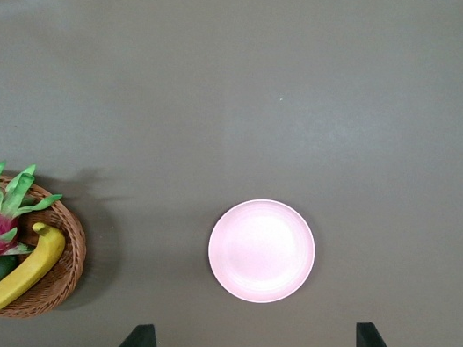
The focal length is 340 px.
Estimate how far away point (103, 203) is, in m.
0.634
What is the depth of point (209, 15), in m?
0.599
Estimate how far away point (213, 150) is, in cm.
62.9
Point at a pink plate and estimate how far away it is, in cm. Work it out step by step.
Pixel: (262, 250)
Opposite edges: (208, 251), (314, 251)
Span in pixels = 314 − 208 = 106 px
Real span ≈ 19.7 cm
Depth = focal length × real span ÷ span in pixels = 340 × 19.7 ÷ 106 = 63.2 cm
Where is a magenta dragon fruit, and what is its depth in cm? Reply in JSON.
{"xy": [14, 202], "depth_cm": 53.8}
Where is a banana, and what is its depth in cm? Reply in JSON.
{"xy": [49, 249], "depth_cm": 58.5}
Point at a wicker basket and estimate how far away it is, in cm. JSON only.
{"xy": [57, 284], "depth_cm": 61.9}
